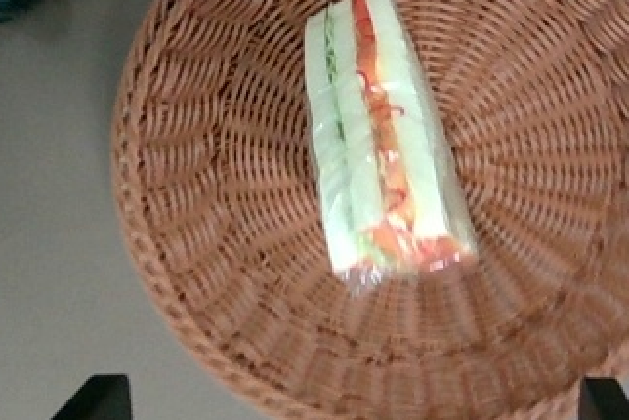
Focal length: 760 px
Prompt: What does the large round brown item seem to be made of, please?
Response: It seems to be made of woven wicker or a similar material.

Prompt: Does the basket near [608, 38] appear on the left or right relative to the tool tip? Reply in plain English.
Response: To grasp the basket near [608, 38], the jaws have to slide right.

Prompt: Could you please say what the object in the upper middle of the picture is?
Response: It is a sandwich in clear wrapping.

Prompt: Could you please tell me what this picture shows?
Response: The picture shows a sandwich in clear wrapping lying in a round brown woven basket on a grey surface, with dark gripper tips at the bottom corners.

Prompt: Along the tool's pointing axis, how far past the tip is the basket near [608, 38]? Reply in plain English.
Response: Ignoring sideways offset, the basket near [608, 38] is ahead of the fingertips along the tool axis by 22.8cm.

